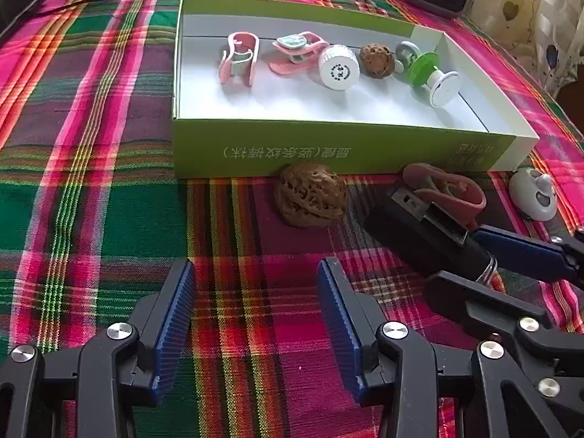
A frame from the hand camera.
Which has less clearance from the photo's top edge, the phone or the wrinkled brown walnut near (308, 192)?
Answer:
the phone
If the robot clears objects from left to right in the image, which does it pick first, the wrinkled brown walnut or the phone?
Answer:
the phone
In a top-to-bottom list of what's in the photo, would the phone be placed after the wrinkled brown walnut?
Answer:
no
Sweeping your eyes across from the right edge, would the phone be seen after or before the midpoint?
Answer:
after
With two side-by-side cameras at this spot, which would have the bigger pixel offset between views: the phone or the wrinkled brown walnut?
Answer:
the wrinkled brown walnut
